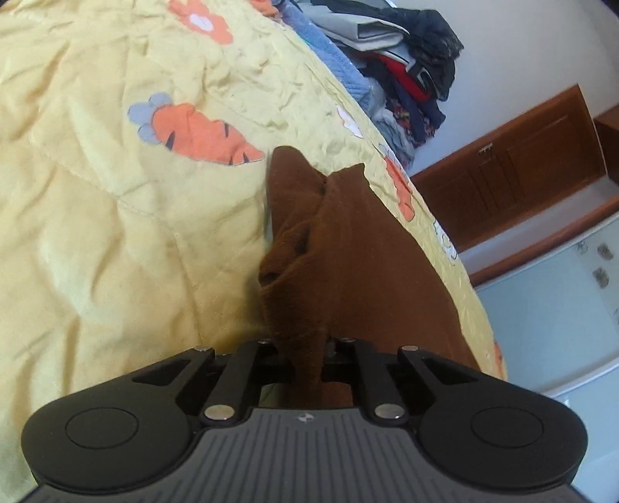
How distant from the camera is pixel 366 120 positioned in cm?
52.5

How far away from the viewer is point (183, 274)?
0.397ft

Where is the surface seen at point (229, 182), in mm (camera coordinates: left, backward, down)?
(45, -166, -46)

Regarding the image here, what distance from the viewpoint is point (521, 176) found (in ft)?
6.139

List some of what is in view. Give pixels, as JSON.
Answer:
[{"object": "brown garment", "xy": [348, 247]}]

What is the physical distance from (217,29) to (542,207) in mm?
2837

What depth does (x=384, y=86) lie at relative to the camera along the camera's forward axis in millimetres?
1526

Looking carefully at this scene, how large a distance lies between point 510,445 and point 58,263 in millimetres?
146

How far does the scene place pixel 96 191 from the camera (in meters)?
0.100

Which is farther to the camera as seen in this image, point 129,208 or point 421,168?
point 421,168

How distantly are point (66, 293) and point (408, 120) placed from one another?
1974mm

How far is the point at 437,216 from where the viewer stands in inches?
91.60

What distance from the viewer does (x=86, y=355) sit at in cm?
7.6

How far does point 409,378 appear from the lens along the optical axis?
3.17 inches

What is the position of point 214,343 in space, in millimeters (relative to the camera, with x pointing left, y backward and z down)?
(40, -119, 37)

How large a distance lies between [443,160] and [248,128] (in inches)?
90.04

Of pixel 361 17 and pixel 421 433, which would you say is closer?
pixel 421 433

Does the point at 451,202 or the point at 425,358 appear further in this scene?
the point at 451,202
